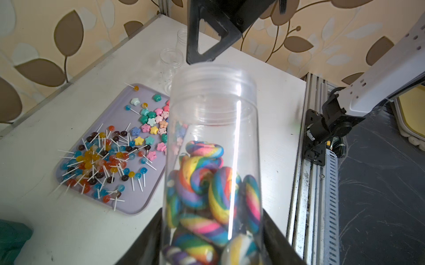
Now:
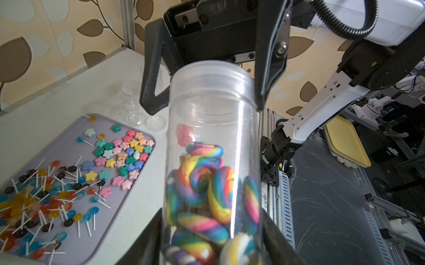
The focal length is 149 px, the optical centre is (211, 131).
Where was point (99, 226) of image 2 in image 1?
[148, 184]
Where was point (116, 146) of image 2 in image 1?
[158, 115]
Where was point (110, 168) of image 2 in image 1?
[153, 134]
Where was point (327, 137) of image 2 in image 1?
[398, 113]
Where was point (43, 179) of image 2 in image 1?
[103, 140]
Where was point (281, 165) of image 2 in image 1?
[329, 143]
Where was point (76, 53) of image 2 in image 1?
[118, 24]
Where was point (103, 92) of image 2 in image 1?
[143, 62]
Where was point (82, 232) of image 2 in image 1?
[136, 187]
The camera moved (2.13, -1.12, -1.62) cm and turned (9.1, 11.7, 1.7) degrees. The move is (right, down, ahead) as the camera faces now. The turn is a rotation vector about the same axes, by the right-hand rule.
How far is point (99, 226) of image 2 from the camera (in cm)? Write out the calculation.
Same point in image 1: (148, 184)
Lens distortion: small, but non-square pixels can throw off triangulation
Depth ≈ 30.7 cm
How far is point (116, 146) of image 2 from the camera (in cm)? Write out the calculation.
Same point in image 1: (158, 115)
Lens distortion: small
Corrected for the turn = (158, 115) rotated by (-9.1, -11.7, -1.7) degrees = (121, 141)
Shift in x = 121 − 116 = 5 px, too small to triangulate
Depth ≈ 40.4 cm
